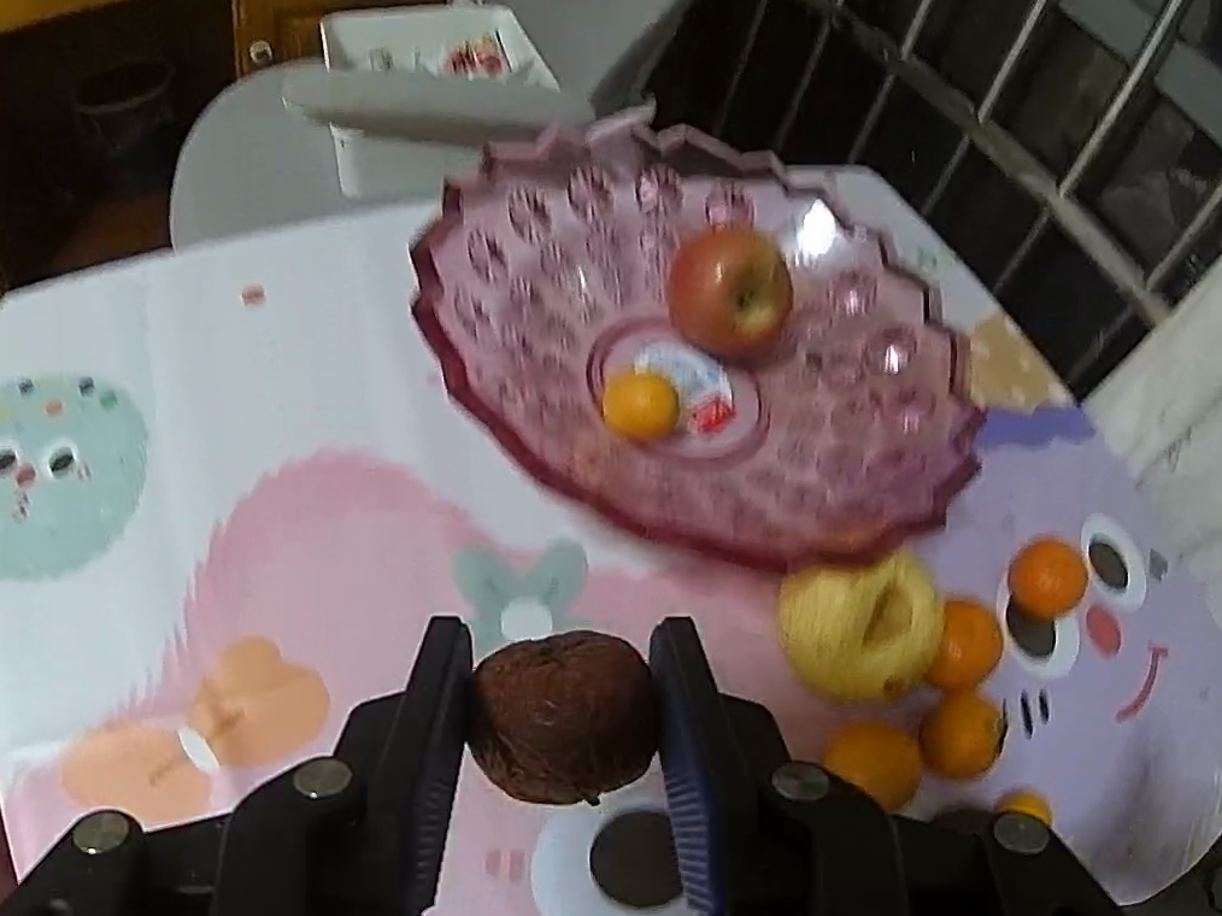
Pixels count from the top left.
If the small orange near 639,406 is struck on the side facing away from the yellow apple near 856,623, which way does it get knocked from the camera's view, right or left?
right
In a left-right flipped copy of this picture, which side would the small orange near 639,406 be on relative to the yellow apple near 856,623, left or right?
right
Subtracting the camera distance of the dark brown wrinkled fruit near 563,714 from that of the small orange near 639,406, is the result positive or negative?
positive
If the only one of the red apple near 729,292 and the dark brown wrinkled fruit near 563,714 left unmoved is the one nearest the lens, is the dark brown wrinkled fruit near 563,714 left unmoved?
yes
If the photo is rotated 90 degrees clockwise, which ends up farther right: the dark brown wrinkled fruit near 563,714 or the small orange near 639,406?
the small orange
